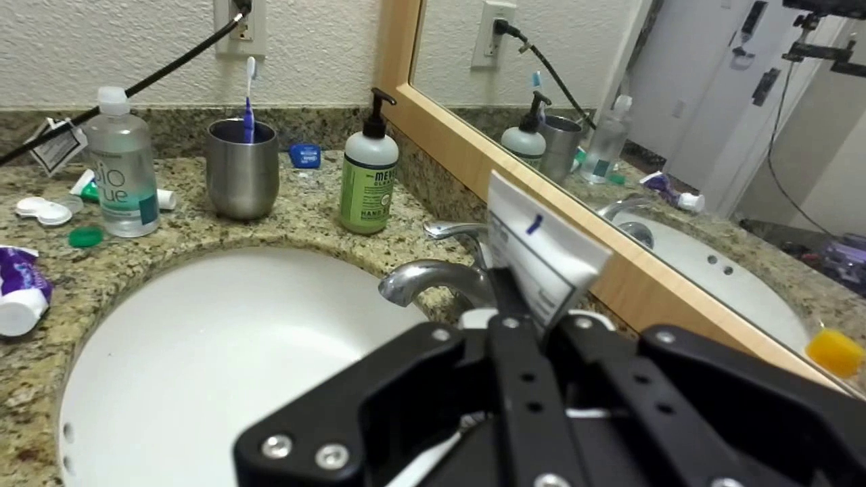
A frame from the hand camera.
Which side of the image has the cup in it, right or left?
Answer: left
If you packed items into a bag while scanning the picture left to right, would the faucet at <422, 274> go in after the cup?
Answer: yes
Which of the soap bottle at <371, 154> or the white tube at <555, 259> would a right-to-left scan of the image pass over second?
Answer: the soap bottle
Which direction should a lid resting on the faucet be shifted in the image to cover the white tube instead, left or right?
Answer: right
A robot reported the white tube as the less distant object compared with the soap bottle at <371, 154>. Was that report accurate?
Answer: yes
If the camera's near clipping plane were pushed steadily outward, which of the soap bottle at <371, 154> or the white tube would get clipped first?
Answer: the white tube
